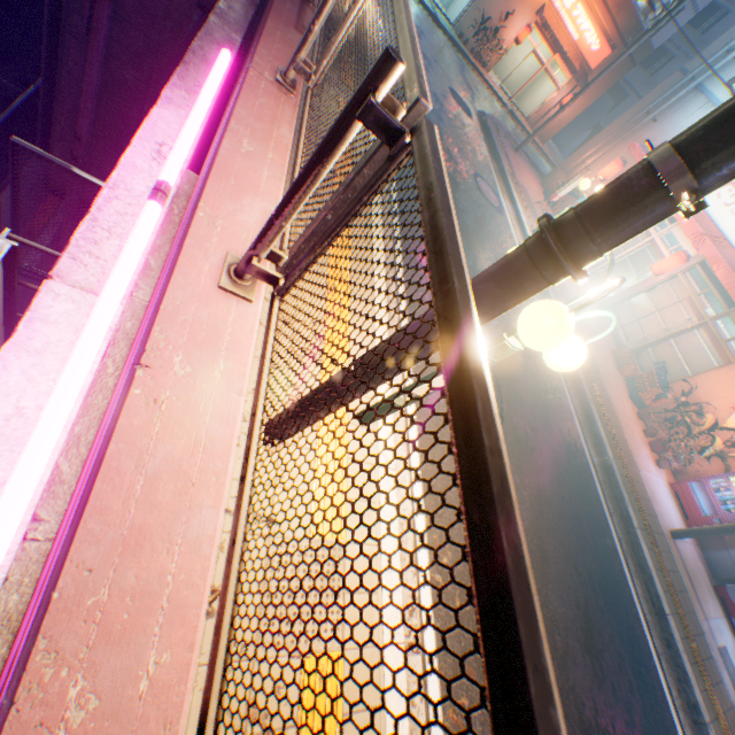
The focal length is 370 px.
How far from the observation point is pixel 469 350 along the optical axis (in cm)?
78

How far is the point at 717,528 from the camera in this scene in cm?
761

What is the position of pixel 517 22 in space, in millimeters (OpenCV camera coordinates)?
(8233, -18957, 20188)

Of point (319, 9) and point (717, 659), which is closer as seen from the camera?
point (319, 9)

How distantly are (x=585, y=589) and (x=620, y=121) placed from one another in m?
18.6

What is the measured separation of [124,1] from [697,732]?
573 inches

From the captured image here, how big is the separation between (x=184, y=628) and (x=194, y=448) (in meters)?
0.64

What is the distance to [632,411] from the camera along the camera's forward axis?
1060 cm

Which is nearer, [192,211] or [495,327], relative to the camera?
[192,211]

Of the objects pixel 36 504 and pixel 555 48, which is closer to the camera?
pixel 36 504

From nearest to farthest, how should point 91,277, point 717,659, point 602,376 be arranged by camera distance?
point 91,277, point 717,659, point 602,376

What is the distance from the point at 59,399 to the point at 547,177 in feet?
69.3

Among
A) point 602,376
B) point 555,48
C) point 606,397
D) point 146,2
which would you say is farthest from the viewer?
point 555,48

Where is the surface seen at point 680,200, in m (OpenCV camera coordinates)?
(0.93, -0.50, 1.09)

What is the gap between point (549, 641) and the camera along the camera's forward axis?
14.4 feet

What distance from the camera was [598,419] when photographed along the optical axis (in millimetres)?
8352

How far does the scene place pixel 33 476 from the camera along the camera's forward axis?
4.46 ft

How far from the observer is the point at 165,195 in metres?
2.30

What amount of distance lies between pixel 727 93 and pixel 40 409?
20082 mm

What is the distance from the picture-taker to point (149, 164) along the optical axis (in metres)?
2.98

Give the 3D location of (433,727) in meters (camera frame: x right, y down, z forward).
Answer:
(0.54, 2.94, 3.00)

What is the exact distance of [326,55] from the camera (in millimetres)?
3285

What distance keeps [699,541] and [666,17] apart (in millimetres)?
16859
